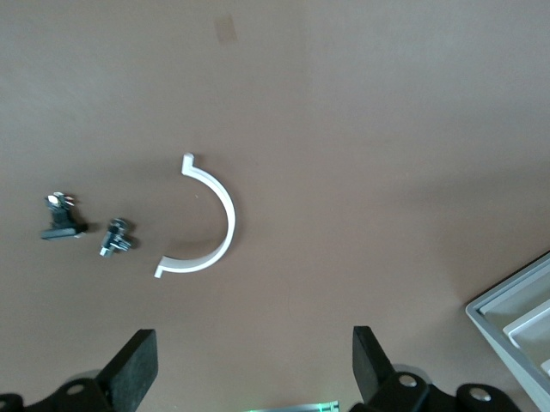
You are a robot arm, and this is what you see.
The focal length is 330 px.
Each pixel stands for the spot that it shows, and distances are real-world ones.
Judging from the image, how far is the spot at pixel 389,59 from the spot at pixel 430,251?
about 295mm
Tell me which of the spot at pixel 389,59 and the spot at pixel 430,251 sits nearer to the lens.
the spot at pixel 389,59
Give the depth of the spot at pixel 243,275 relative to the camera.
about 528mm
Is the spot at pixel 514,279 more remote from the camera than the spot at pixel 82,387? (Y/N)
Y
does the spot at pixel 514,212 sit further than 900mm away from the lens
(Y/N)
N
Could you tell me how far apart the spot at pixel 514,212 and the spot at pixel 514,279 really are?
about 111mm
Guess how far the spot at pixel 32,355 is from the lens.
about 565mm
